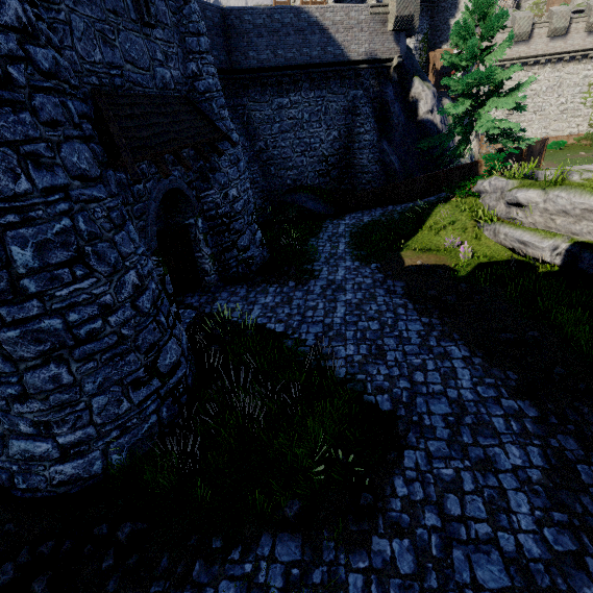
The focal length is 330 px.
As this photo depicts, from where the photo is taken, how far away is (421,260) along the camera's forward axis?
13.3m

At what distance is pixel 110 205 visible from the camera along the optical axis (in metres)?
5.87

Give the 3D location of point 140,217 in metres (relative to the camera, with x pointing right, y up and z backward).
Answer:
(-3.93, 2.01, -8.16)

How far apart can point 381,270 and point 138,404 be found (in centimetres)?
950

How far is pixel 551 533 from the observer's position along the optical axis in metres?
5.06

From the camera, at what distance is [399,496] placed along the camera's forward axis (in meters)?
5.67

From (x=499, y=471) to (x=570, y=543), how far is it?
44.5 inches

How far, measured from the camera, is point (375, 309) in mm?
10380

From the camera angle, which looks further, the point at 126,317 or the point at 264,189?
the point at 264,189

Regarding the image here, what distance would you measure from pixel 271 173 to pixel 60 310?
17231 millimetres

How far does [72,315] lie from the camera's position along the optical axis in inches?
205

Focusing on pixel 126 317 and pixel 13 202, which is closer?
pixel 13 202

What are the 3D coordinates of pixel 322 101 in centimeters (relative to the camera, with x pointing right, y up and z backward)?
(155, 1177, -1962)

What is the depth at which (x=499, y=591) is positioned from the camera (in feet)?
15.1

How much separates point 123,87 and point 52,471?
8.21m

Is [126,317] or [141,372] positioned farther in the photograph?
[141,372]

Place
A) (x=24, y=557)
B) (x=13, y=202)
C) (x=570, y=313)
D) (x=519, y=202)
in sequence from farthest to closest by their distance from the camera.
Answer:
(x=519, y=202), (x=570, y=313), (x=24, y=557), (x=13, y=202)

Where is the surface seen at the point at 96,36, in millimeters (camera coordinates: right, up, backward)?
(-4200, 5455, -6619)

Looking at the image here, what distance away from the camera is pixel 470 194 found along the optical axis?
50.2 ft

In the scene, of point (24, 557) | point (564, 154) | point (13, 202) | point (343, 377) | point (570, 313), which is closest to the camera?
point (13, 202)

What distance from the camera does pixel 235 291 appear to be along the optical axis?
12.4 m

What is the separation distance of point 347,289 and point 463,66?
1537 cm

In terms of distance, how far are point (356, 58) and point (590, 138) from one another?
29.4 meters
